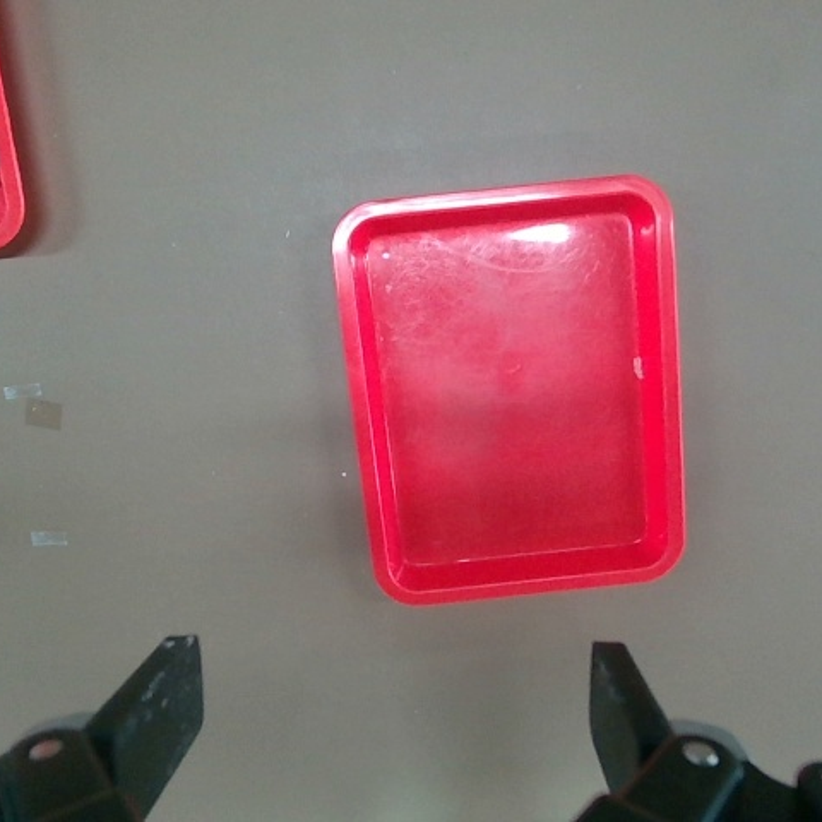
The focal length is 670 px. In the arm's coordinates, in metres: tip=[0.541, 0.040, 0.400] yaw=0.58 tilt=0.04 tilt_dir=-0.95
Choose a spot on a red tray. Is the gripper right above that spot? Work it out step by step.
Red tray: pixel (507, 315)
Spot straight below the gripper: (427, 411)
Offset right in the picture ≈ 0.068 m
Offset up in the picture ≈ 0.080 m
Picture right, in the arm's axes = (cos(yaw), sin(yaw)) = (cos(0.58), sin(0.58)) = (0.836, 0.548)
Picture up, in the arm's axes = (-sin(yaw), cos(yaw)) = (-0.548, 0.836)
Move = offset right · picture right + offset up · picture up = 0.068 · (0.836, 0.548) + 0.080 · (-0.548, 0.836) = (0.013, 0.104) m
Goal = tip + move = (0.541, 0.040) + (0.013, 0.104) = (0.554, 0.144) m
Distance to move = √(0.013² + 0.104²) = 0.105 m
Lined up (within 0.02 m)? 0.105 ≥ 0.02, so no
